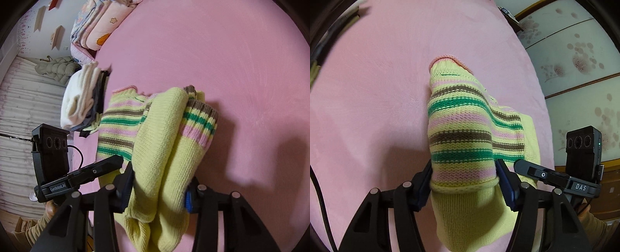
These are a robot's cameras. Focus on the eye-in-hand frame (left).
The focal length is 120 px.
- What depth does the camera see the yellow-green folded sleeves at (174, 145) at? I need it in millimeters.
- 89 millimeters.
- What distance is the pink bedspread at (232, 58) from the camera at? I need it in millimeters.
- 113 millimeters.
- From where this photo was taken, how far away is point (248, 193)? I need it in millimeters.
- 85 millimeters.
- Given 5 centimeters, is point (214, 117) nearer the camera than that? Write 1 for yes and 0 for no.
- 0
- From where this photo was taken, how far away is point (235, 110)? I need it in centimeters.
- 11.2 centimeters.
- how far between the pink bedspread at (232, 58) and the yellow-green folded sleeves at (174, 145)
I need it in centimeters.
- 14.9 centimeters.
